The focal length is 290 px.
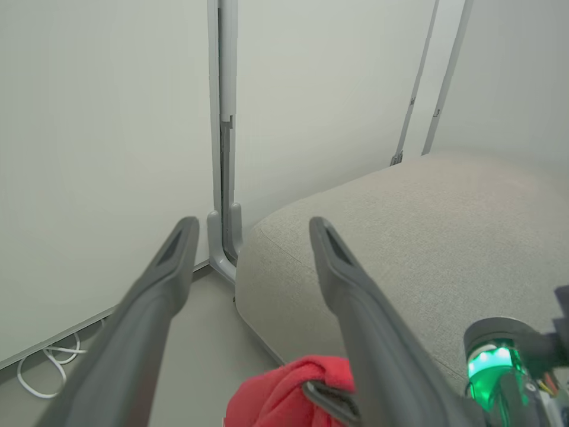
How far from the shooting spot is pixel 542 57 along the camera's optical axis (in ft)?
3.322

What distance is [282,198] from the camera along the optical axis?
1.019 meters

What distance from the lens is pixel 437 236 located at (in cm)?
53.7

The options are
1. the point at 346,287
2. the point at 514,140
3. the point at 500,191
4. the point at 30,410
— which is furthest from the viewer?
the point at 514,140

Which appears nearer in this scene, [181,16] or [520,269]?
[520,269]

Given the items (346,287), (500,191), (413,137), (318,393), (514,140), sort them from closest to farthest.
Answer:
(346,287), (318,393), (500,191), (514,140), (413,137)

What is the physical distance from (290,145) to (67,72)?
2.035ft

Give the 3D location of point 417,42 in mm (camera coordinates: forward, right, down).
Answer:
(1228, 566, -728)

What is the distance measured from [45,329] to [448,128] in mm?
1603

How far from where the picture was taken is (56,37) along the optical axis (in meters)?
0.413

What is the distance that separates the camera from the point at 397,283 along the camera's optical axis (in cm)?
43.9

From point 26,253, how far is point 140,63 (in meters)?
0.421

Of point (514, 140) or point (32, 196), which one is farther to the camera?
point (514, 140)

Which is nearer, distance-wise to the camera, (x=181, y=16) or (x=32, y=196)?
(x=32, y=196)

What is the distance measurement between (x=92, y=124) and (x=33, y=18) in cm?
17.7

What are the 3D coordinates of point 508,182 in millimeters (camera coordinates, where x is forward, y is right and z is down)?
(811, 608, -85)

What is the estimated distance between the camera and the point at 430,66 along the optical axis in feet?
4.244

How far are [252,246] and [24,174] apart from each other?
42.6 cm

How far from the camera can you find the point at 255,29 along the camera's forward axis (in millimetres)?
668

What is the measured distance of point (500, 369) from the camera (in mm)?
152

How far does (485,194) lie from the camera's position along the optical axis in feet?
2.339

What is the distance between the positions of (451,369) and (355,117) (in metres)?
0.969

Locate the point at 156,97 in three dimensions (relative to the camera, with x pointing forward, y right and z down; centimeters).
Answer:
(57.0, -26.2, -24.0)
